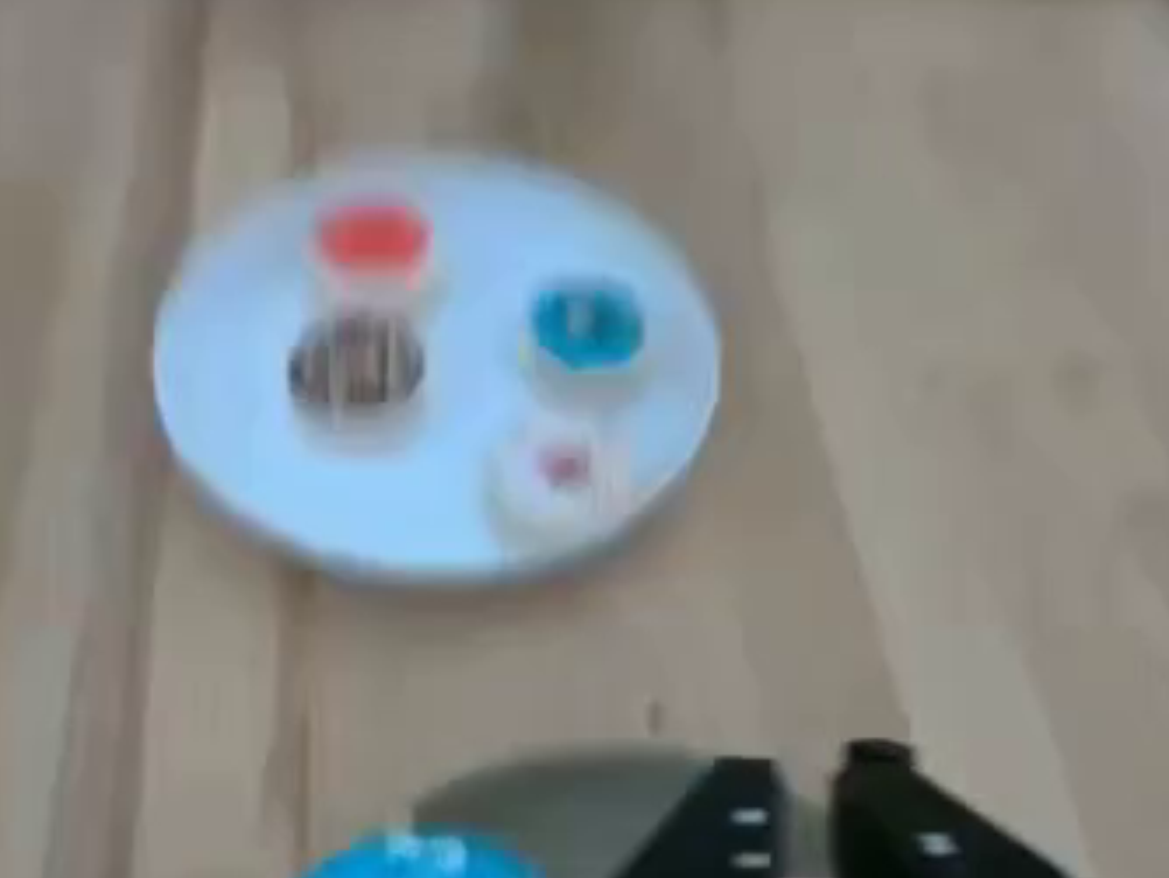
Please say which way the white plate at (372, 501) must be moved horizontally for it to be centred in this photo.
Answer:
right
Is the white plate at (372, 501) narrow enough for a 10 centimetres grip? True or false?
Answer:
false
